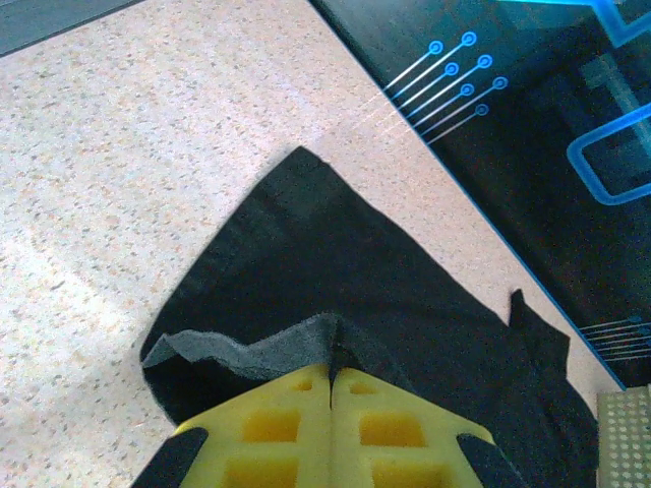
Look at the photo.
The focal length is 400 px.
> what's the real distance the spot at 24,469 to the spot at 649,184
73 centimetres.
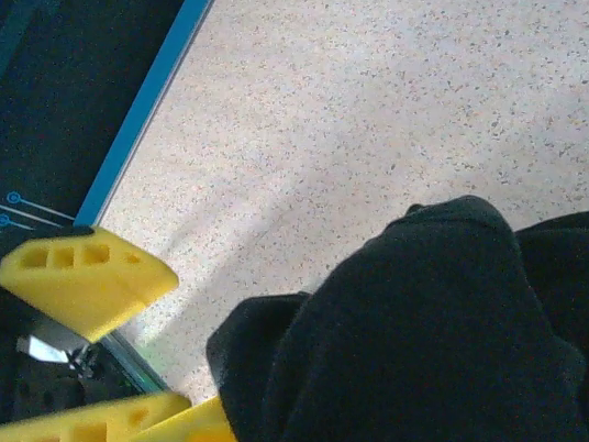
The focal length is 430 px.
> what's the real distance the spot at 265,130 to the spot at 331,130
9 centimetres.
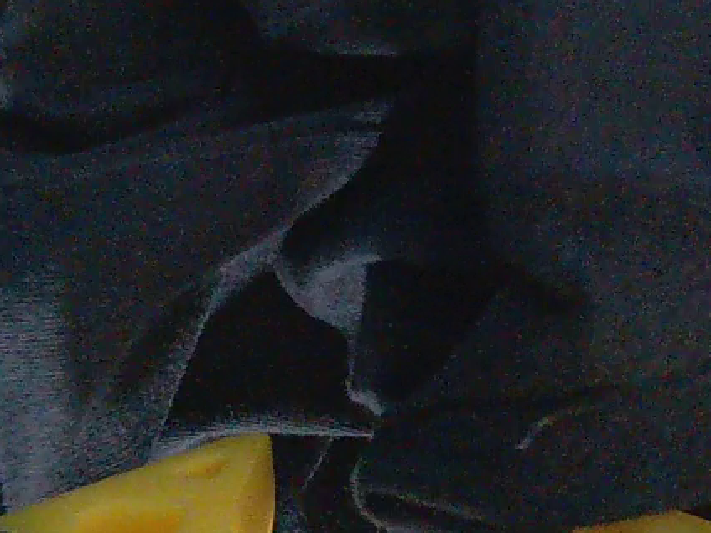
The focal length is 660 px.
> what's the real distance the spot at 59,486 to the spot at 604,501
7 centimetres.
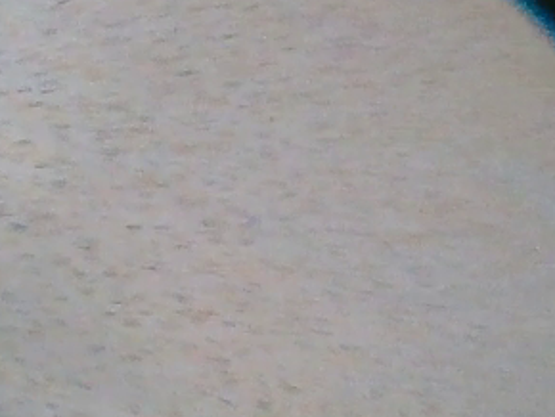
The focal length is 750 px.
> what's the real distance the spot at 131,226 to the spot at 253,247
7 centimetres.
